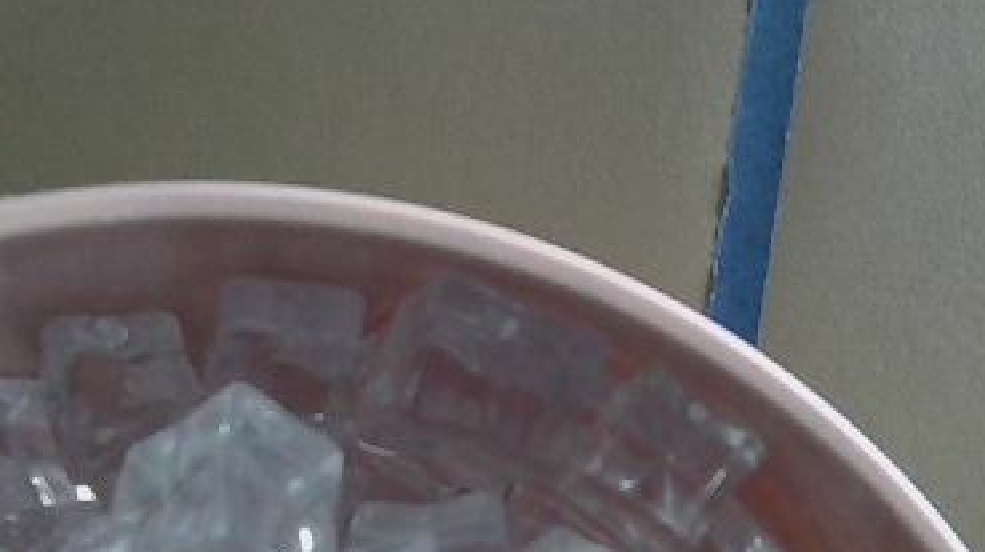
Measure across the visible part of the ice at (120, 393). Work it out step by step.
Physical size: about 2.1 cm
Endpoints: (53, 414), (193, 371)
Apparent size = sqrt((193 - 53)^2 + (414 - 371)^2) = 146 px
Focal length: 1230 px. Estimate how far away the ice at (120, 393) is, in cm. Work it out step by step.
Distance from the camera = focal length * physical size / apparent size = 1230 * 2.1 / 146 = 17.7 cm
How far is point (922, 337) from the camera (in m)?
0.228
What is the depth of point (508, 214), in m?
0.220
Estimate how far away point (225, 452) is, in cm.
15.4
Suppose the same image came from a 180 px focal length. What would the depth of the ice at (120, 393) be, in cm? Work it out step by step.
Distance from the camera = focal length * physical size / apparent size = 180 * 2.1 / 146 = 2.6 cm
